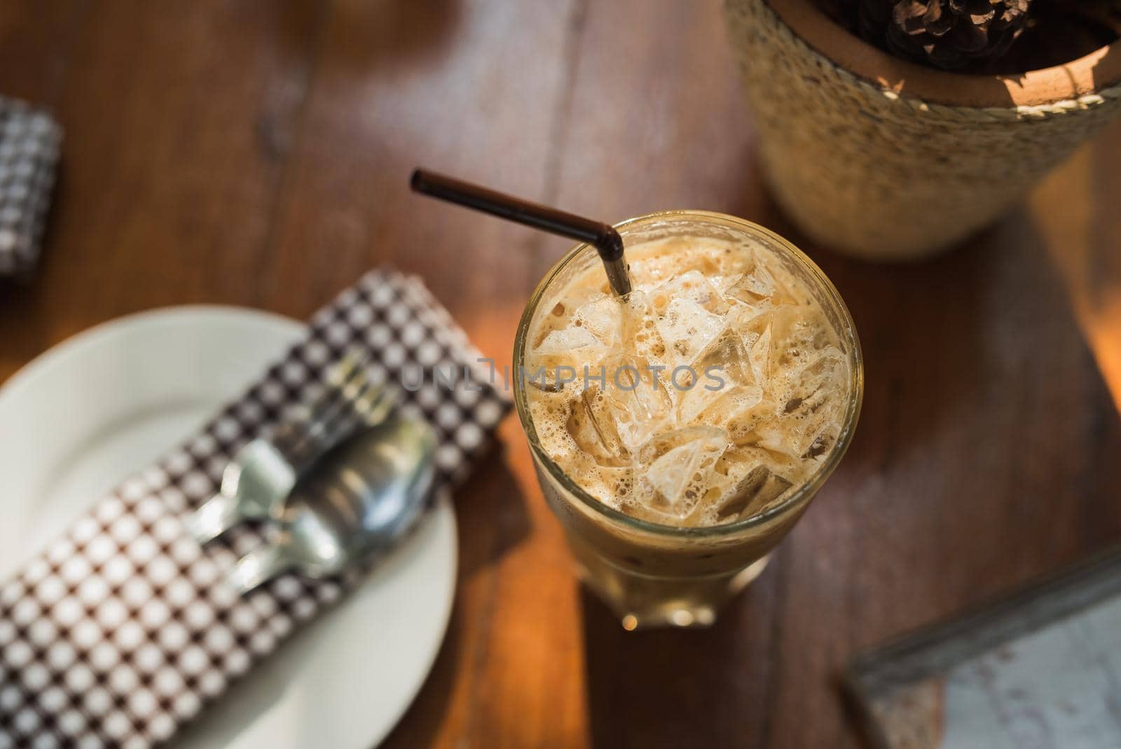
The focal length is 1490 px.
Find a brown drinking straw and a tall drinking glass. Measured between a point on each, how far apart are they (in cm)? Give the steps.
Brown drinking straw: at (532, 219), depth ≈ 38.9 cm
Tall drinking glass: at (658, 548), depth ≈ 40.7 cm
Offset across the image ≈ 9.4 cm
Depth offset = 40.7 - 38.9 = 1.8 cm
Straight-line distance = √(offset across the image² + depth offset²) = √(9.4² + 1.8²) = 9.6 cm
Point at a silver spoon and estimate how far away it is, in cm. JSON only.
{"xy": [349, 505], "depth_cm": 51.2}
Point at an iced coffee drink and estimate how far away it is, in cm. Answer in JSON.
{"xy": [686, 407], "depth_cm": 41.6}
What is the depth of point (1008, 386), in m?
0.547
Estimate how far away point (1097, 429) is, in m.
0.540
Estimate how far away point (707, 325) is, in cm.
41.8
